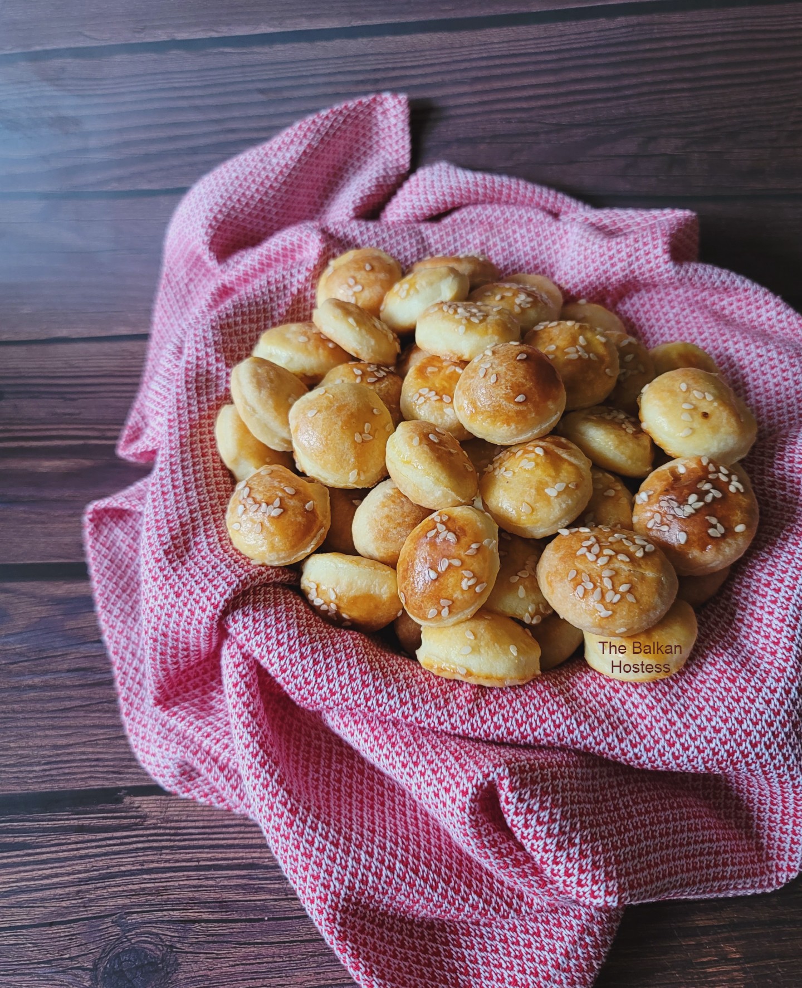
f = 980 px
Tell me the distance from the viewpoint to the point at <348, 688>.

Somewhere near 13.5 in.

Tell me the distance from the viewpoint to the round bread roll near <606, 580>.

Somewhere near 13.1 in.

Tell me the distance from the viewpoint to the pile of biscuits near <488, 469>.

Somewhere near 14.4 in.

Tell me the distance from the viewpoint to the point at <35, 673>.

Somewhere near 16.7 in.

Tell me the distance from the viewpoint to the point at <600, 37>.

Somewhere near 19.3 in.

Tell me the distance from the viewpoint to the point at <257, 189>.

Somewhere near 18.6 in.

